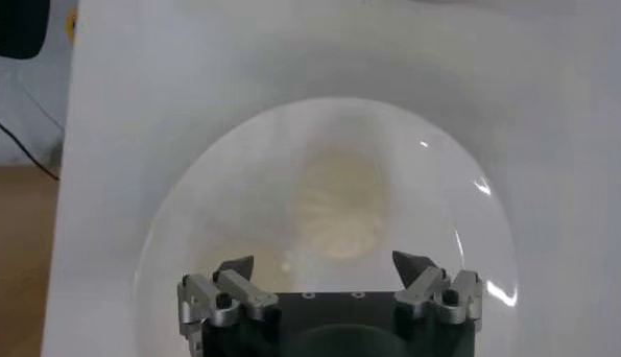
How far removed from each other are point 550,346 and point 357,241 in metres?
0.235

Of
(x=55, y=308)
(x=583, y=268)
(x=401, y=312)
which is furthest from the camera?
(x=583, y=268)

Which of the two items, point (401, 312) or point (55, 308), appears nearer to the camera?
point (401, 312)

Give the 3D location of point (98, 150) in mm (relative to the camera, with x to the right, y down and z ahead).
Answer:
(-155, -20, 249)

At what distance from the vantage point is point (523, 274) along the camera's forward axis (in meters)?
0.329

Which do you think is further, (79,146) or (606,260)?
(606,260)

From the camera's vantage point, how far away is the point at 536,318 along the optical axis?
0.333 metres

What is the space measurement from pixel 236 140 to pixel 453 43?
0.219m

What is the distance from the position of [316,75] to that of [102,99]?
0.164 m

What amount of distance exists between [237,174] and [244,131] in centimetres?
3.3

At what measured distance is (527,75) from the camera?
0.333 m

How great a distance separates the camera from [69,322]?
0.795ft

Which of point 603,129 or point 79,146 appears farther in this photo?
point 603,129

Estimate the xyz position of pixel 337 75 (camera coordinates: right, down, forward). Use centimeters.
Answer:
(2.3, -8.7, 29.1)

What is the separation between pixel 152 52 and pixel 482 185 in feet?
0.941

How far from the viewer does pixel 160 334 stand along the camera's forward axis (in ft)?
0.801

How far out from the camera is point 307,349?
12.8 centimetres

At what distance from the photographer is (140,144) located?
255mm

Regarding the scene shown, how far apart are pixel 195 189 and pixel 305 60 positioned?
0.449ft

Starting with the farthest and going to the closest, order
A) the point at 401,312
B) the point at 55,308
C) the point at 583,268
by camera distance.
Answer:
the point at 583,268, the point at 55,308, the point at 401,312

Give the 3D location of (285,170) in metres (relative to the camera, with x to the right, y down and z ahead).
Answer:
(-0.019, -0.006, 0.267)

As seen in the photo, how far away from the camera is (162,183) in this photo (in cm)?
25.8

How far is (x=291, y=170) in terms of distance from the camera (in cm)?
26.9
